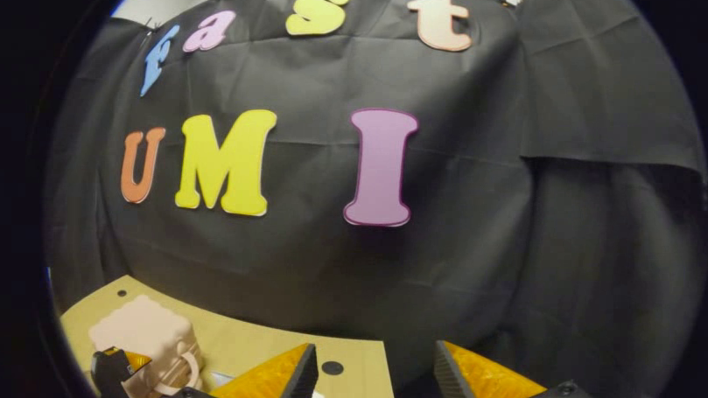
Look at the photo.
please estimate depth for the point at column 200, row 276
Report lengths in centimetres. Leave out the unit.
72.9
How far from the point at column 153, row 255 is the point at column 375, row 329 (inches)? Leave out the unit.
31.7
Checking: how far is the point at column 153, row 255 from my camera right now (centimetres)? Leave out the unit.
77.1
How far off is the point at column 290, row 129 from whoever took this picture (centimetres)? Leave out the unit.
69.3
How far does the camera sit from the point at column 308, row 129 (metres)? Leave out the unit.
0.688
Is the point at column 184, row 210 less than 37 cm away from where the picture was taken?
no
